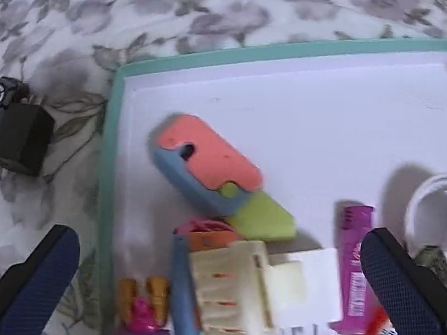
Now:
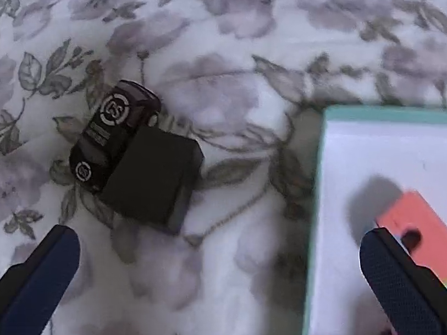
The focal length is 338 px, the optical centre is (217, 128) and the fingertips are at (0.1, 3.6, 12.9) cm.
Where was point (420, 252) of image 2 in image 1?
[192, 159]
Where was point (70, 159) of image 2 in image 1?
out of view
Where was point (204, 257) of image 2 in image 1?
[54, 189]
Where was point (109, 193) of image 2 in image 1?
out of view
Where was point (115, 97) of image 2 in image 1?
out of view
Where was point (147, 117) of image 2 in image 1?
[18, 98]
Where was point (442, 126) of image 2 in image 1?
[220, 65]
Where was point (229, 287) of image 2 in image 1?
[70, 208]
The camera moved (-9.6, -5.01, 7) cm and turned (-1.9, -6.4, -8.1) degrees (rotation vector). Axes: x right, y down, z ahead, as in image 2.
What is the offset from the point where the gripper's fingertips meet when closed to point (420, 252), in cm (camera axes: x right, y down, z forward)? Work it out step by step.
In image 1: (192, 159)
Lens distortion: too large to triangulate
Depth: about 14.0 cm
Right of the camera: about 10.3 cm
Down from the camera: about 6.3 cm
Offset = (right, down, depth) - fingertips = (10.3, 6.3, 14.0) - (0.1, 3.6, 12.9) = (10.2, 2.7, 1.1) cm
Is that point where the fingertips would close? no
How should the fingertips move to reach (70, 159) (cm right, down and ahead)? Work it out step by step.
In image 1: out of view, so can't triangulate
Depth: about 20.0 cm
Right of the camera: about -9.4 cm
Down from the camera: about 2.0 cm
Offset = (right, down, depth) - fingertips = (-9.4, 2.0, 20.0) - (0.1, 3.6, 12.9) = (-9.5, -1.6, 7.1) cm
Is that point where the fingertips would close? no
